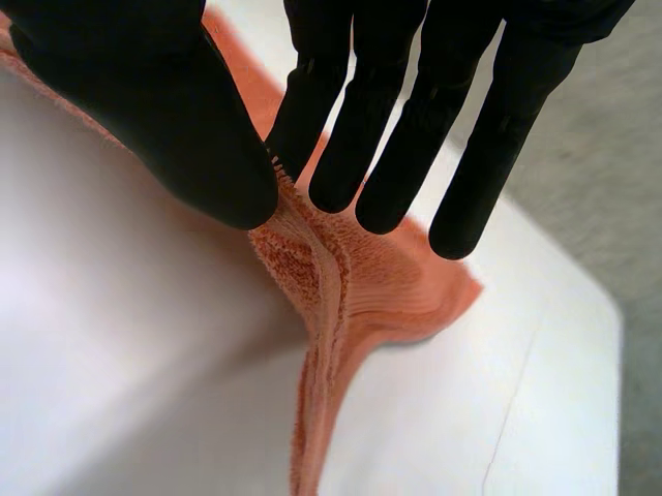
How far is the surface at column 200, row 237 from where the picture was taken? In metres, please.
0.316 metres
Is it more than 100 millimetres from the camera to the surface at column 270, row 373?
yes
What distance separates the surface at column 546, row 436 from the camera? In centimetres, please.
36.6 centimetres
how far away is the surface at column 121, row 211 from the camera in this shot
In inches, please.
11.6 inches
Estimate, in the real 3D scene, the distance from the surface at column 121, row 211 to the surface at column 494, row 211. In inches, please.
20.5 inches
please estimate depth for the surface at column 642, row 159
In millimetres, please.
563 millimetres
